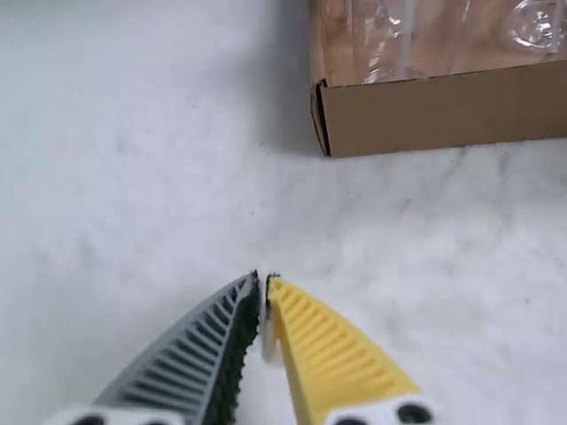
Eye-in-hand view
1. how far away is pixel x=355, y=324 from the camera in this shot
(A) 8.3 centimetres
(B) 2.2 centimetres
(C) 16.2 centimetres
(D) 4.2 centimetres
(C)
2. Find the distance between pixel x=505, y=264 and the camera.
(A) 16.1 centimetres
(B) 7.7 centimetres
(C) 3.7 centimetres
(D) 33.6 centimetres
(A)
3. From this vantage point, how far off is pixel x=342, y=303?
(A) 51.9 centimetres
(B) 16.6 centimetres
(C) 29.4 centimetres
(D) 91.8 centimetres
(B)
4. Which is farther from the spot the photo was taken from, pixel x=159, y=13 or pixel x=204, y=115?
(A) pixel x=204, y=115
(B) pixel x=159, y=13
(B)
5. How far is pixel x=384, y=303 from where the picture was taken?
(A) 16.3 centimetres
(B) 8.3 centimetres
(A)
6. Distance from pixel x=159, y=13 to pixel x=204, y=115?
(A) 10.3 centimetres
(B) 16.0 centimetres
(A)
